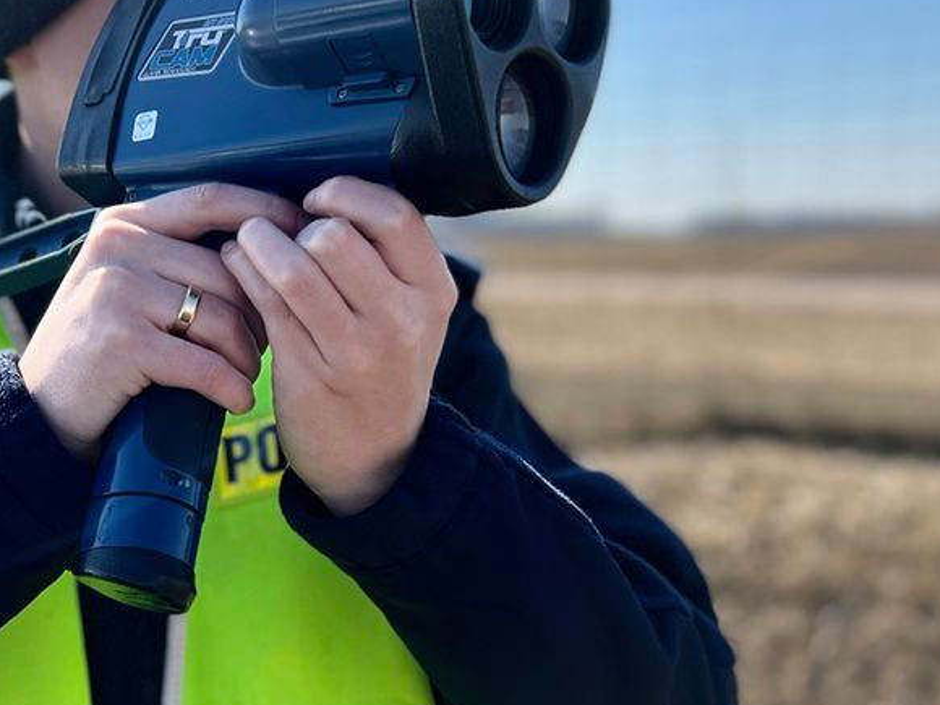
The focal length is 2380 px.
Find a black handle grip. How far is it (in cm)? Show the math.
Location: (151, 501)
Endpoints: (128, 603), (177, 389)
Size in the image = √((177 − 128)² + (603 − 389)²) = 220 px
Real size ≈ 8.8 cm
Distance from the camera = focal length × real size / size in the image = 2380 × 8.8 / 220 = 95.2 cm
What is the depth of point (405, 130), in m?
0.929
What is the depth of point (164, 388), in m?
0.963
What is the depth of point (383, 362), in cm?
94.1
